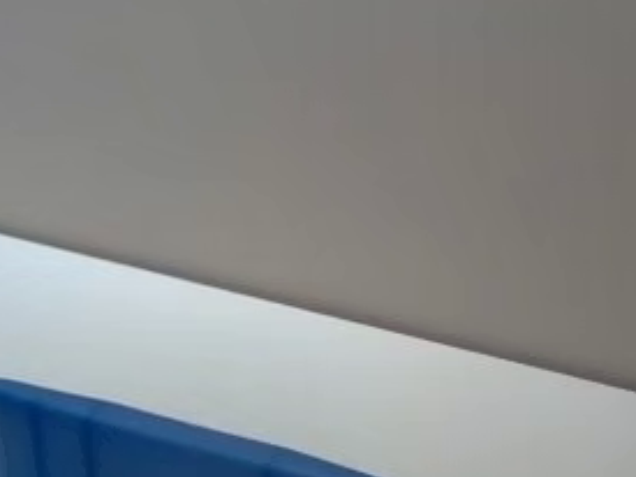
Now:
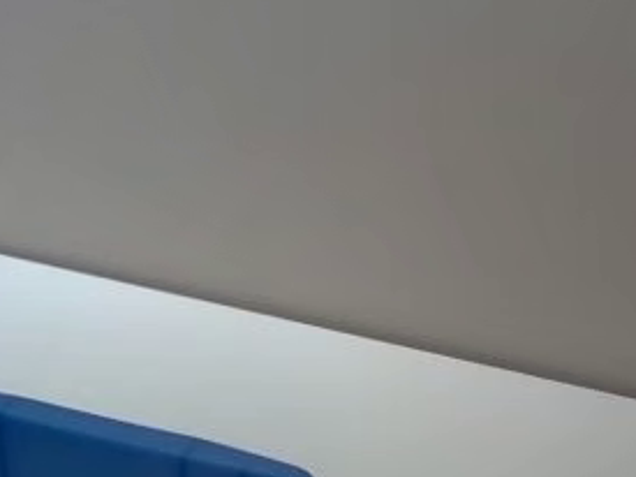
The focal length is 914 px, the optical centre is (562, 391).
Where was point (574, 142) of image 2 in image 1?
out of view
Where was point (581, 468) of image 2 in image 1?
out of view
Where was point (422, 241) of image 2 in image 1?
[496, 248]
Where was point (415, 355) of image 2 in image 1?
[486, 363]
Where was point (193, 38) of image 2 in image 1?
[273, 44]
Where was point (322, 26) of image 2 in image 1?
[401, 32]
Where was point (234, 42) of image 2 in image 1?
[314, 48]
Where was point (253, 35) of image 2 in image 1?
[332, 41]
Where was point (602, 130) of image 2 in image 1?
out of view
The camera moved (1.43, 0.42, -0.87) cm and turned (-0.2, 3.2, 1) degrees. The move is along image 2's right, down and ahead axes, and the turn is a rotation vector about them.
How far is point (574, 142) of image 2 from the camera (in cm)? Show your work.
In image 1: out of view, so can't triangulate
Depth by eye: about 53.8 cm
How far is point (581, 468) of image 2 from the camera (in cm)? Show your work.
In image 1: out of view, so can't triangulate
Depth by eye: about 51.0 cm
